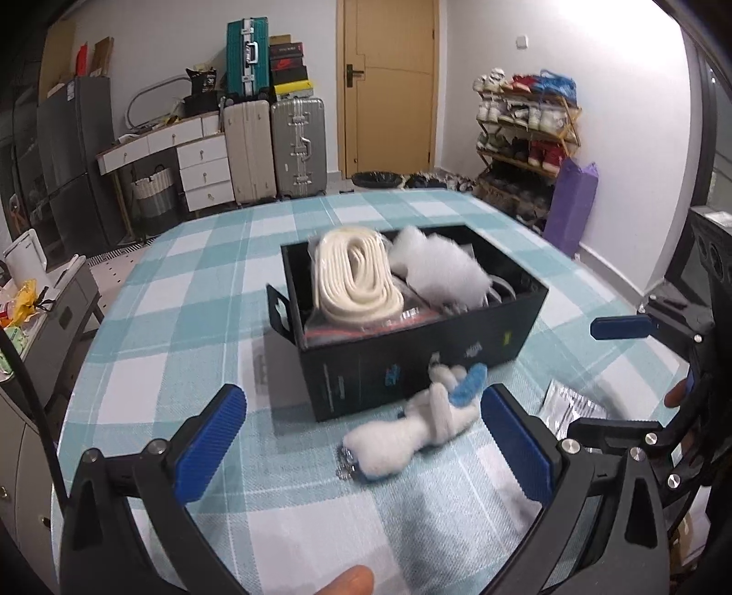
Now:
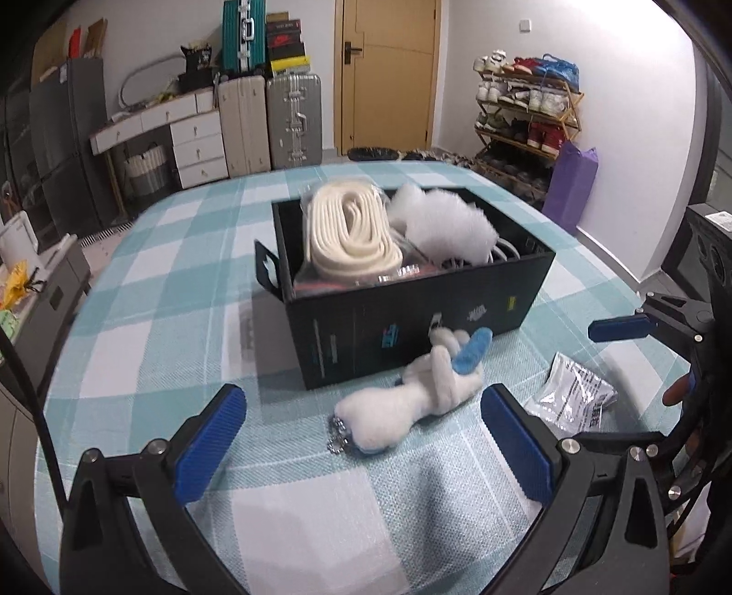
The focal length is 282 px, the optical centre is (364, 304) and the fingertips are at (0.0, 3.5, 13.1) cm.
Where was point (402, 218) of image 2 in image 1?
[404, 262]
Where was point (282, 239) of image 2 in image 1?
[292, 285]
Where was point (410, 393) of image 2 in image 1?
[411, 426]
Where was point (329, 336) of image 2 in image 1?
[337, 376]
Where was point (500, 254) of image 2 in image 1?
[495, 295]
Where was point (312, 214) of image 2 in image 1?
[319, 260]
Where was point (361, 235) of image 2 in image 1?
[365, 282]
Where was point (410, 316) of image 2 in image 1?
[410, 356]
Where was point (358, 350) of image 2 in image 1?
[363, 388]
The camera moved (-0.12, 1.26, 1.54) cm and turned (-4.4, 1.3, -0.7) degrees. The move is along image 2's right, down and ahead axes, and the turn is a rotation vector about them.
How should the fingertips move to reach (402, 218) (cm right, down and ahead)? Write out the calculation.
Same point in image 1: (404, 262)
Lens distortion: too large to triangulate
Depth ~ 16.8 cm
Right of the camera ~ 2.4 cm
Down from the camera ~ -5.4 cm
Offset = (right, down, depth) - fingertips = (2.4, -5.4, 16.8) - (0.0, 3.5, 13.1) = (2.4, -8.9, 3.7) cm
Between the fingers? no
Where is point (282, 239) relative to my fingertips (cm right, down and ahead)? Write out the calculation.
Same point in image 1: (292, 285)
Lens distortion: too large to triangulate
Depth ~ 15.7 cm
Right of the camera ~ -4.9 cm
Down from the camera ~ -3.8 cm
Offset = (right, down, depth) - fingertips = (-4.9, -3.8, 15.7) - (0.0, 3.5, 13.1) = (-4.9, -7.3, 2.6) cm
Between the fingers? no
